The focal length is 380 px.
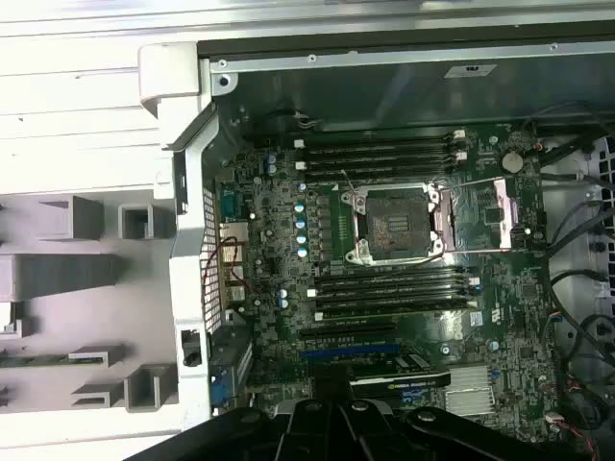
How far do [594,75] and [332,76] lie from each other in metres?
0.185

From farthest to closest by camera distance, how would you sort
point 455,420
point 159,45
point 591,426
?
point 591,426 → point 159,45 → point 455,420

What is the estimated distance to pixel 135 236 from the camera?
35.0cm

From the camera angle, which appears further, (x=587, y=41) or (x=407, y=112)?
(x=407, y=112)

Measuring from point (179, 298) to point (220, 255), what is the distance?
0.410ft

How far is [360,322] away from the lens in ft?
1.167

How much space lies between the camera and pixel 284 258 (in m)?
0.358

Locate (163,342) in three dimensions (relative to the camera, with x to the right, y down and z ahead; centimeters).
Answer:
(-13.7, 10.2, 36.5)

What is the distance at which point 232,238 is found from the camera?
0.328 meters

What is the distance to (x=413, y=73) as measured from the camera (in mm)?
239

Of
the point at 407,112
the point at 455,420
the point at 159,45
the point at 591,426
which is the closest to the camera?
the point at 455,420

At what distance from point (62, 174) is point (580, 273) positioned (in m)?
0.521

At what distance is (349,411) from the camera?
117 mm

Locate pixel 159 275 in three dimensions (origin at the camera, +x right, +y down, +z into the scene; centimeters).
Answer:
(-14.2, 3.8, 36.7)

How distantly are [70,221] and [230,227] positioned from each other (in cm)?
14.0

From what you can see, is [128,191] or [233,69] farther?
[128,191]

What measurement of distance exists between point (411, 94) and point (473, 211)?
140 mm

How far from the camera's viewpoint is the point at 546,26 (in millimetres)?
214

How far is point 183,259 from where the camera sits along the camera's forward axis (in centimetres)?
20.5

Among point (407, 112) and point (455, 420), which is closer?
point (455, 420)

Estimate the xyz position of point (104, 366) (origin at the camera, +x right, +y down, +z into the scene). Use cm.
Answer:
(-18.2, 11.7, 34.0)

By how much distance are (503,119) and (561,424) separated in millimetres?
293

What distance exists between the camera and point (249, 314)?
1.165 ft
